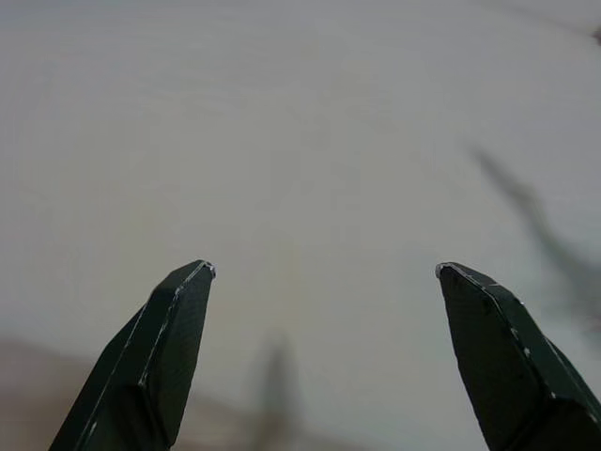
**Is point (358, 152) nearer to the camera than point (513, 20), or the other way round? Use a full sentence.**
In the comparison between point (513, 20) and point (358, 152), the closer to the camera is point (358, 152).

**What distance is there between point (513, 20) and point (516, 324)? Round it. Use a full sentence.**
Measured in 3D, the distance from point (513, 20) to point (516, 324) is 102 centimetres.

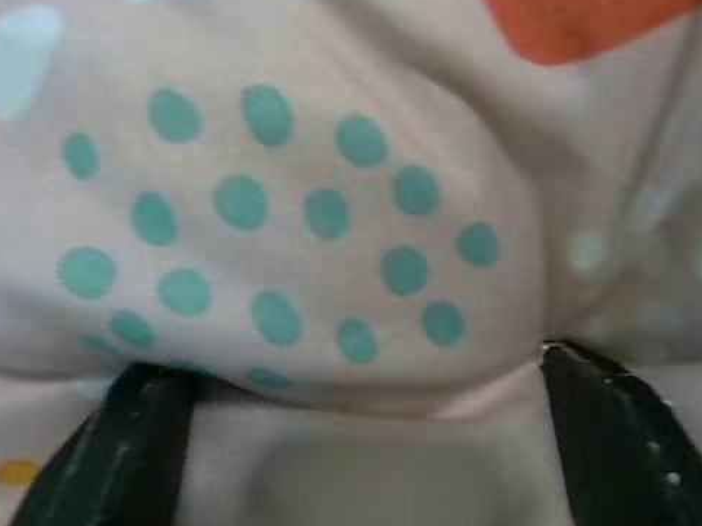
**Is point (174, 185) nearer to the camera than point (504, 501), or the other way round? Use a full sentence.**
In the comparison between point (504, 501) and point (174, 185), the closer to the camera is point (174, 185).

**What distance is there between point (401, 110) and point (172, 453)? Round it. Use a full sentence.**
Measured in 3D, the distance from point (401, 110) to point (172, 453) is 6 centimetres.

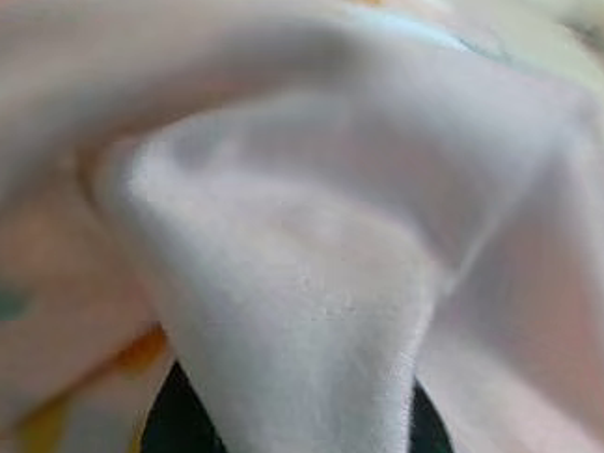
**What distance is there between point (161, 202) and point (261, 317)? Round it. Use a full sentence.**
Measured in 3D, the distance from point (161, 202) to point (261, 317) is 2 centimetres.

